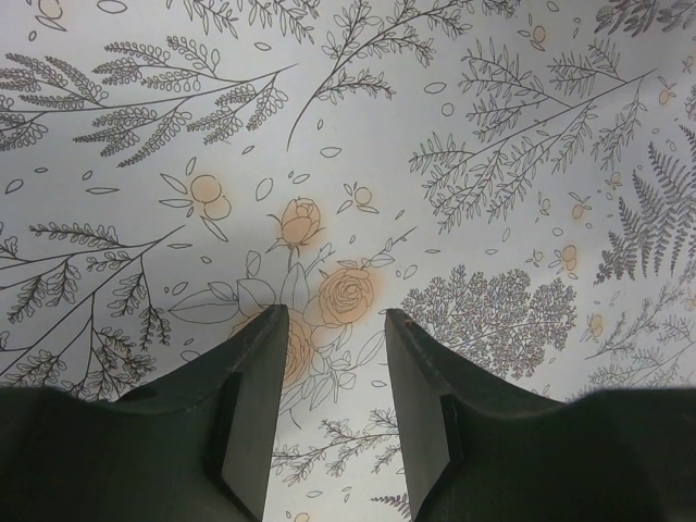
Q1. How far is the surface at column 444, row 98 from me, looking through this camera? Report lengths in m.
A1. 0.186

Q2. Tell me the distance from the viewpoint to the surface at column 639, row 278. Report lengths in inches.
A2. 11.0

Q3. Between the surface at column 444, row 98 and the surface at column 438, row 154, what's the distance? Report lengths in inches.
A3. 1.0

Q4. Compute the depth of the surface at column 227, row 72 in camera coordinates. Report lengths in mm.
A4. 148

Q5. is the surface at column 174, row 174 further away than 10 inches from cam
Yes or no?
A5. no

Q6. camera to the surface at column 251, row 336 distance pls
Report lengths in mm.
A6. 111

